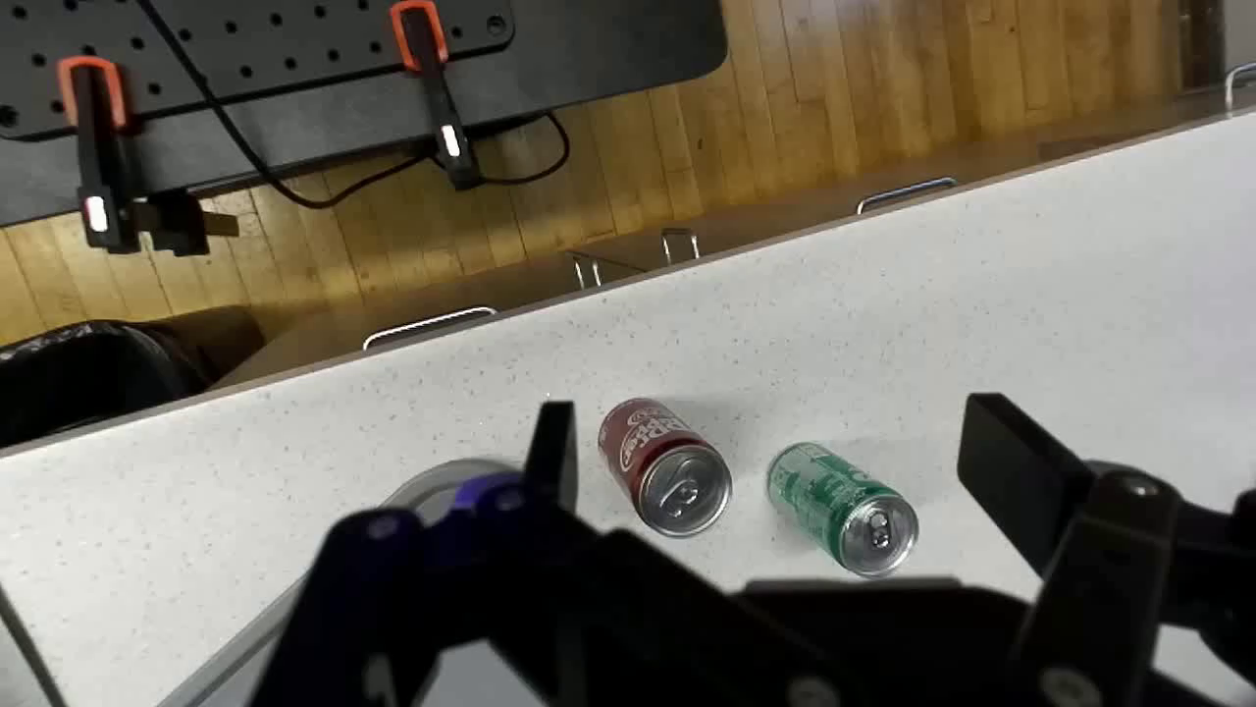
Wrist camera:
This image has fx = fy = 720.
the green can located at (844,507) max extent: 11 cm.
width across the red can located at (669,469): 5 cm.
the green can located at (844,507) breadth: 5 cm.
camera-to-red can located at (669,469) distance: 39 cm.
